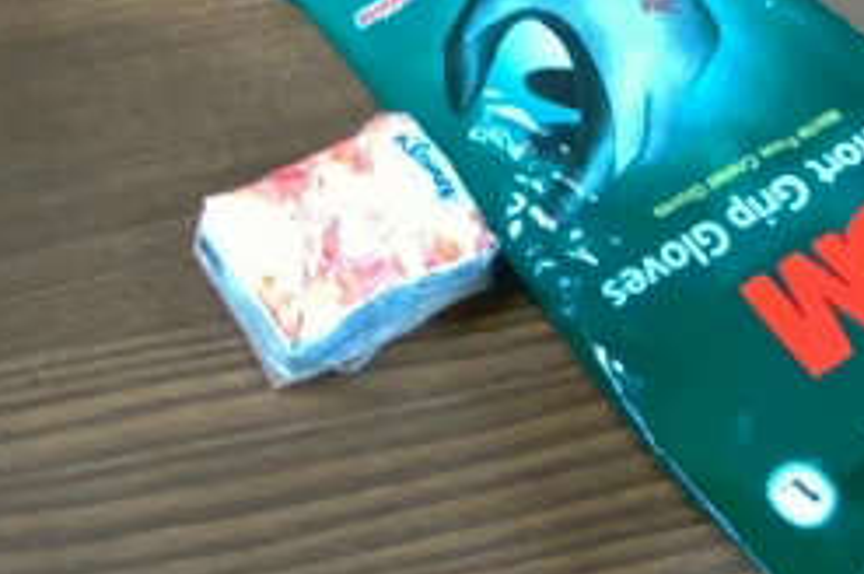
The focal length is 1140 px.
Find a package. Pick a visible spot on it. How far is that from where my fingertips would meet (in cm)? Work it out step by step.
Where the fingertips would meet: pixel (311, 527), depth ~ 9.5 cm
Package: pixel (344, 246), depth ~ 30.6 cm
Ahead = object depth - fingertip depth = 30.6 - 9.5 = 21.1 cm
Right of the fingertips ~ 0.7 cm
Down from the fingertips ~ -0.1 cm
Total distance = sqrt(ahead**2 + right**2 + down**2) = sqrt(21.1**2 + 0.7**2 + (-0.1)**2) = 21.1 cm
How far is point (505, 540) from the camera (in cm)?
29.1
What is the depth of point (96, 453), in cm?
29.8
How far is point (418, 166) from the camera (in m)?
0.321
